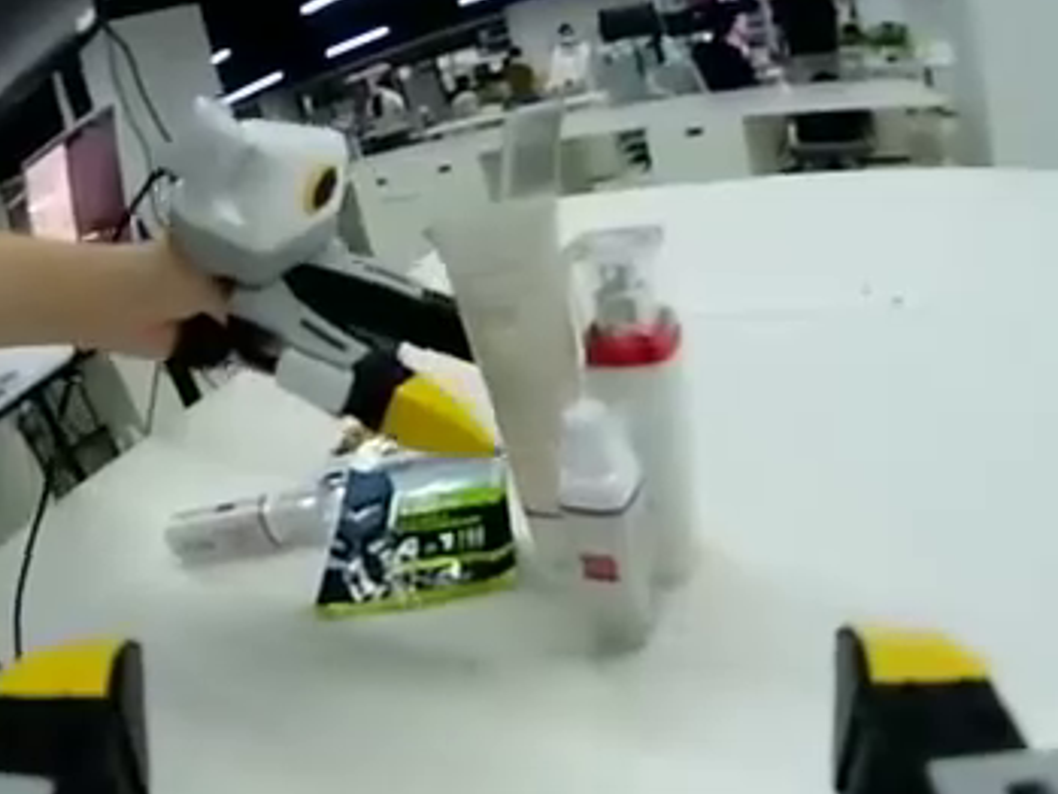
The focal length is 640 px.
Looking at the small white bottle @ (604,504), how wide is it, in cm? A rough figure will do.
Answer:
3 centimeters or so.
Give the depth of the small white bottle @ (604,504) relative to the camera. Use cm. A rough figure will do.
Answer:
It's 22 centimeters away.
